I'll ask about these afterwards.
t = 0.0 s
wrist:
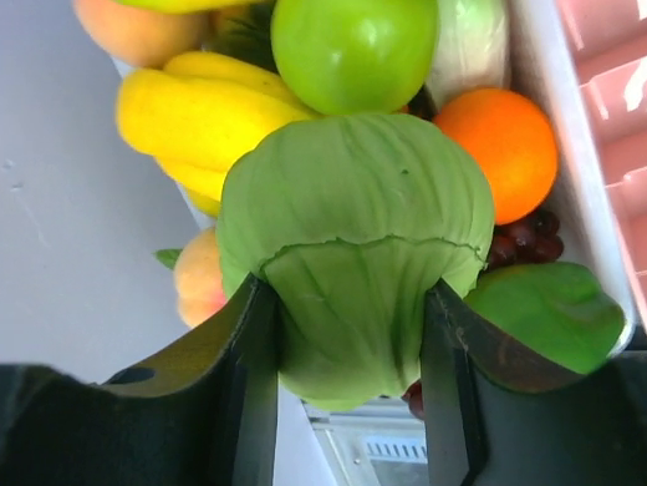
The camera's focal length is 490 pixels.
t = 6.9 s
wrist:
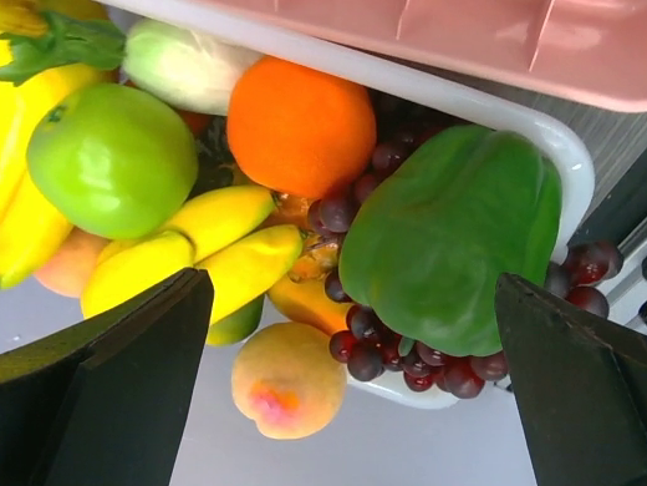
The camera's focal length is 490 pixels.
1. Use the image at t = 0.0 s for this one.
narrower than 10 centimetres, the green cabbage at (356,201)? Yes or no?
Yes
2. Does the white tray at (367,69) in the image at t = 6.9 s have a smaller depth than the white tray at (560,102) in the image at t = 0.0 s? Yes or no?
Yes
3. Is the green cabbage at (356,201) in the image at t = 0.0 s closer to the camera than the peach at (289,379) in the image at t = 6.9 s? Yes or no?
Yes
